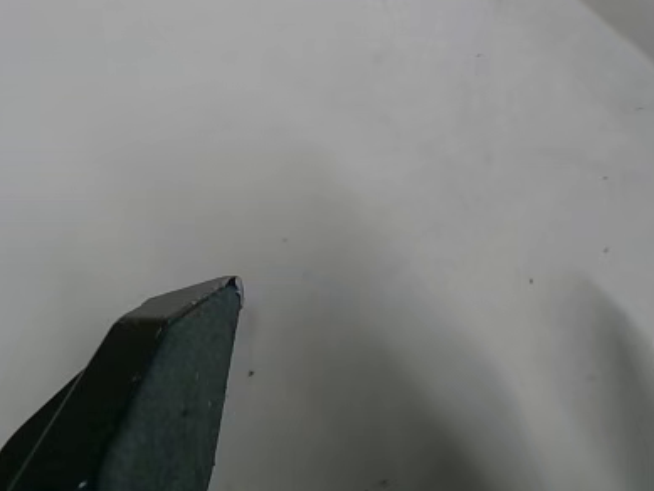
pixel (330,266) camera depth (centimetres)	12.7
pixel (291,148) distance from lens (centimetres)	14.4
camera depth of pixel (305,140) (centimetres)	14.6
